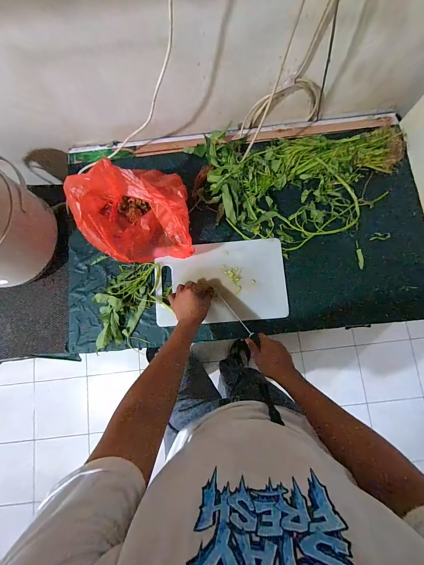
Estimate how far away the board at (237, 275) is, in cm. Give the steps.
Edge pixels: (155, 305), (287, 295)
Real size ~ 37.5 cm
Size in pixels = sqrt((287 - 155)**2 + (305 - 295)**2) = 132 px
Focal length ~ 250 px
Distance = focal length * real size / size in pixels = 250 * 37.5 / 132 = 71.0 cm
